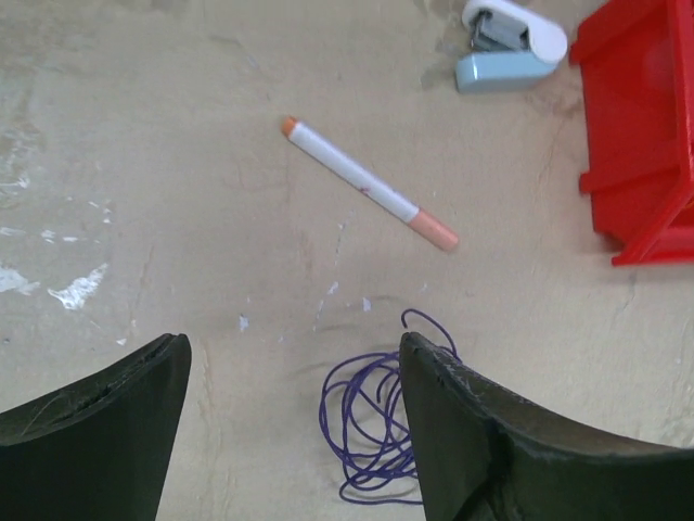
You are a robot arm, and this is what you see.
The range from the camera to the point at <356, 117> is 11.2in.
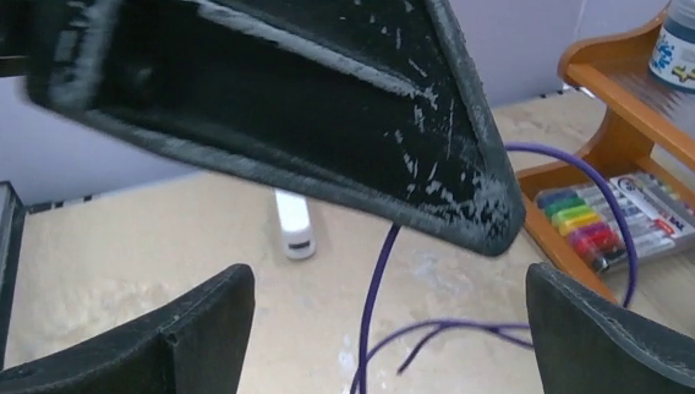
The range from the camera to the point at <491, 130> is 3.8in.
